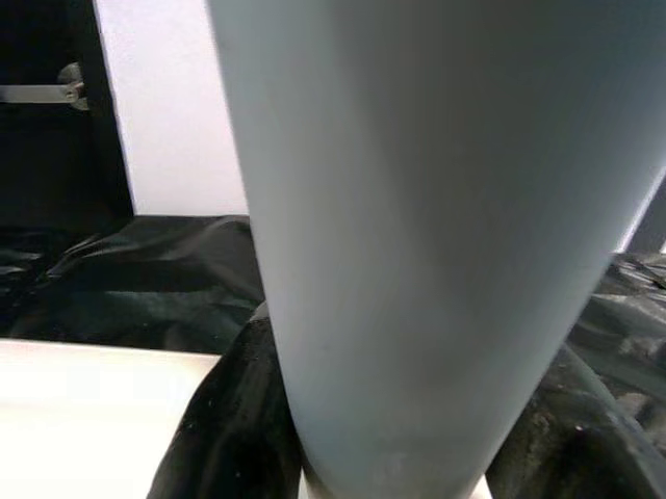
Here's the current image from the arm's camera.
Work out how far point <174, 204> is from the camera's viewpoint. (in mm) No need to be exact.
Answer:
544 mm.
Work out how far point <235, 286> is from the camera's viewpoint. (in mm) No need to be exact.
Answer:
459 mm.
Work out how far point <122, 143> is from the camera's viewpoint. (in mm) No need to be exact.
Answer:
506 mm.
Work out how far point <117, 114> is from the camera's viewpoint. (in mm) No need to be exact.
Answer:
493 mm.
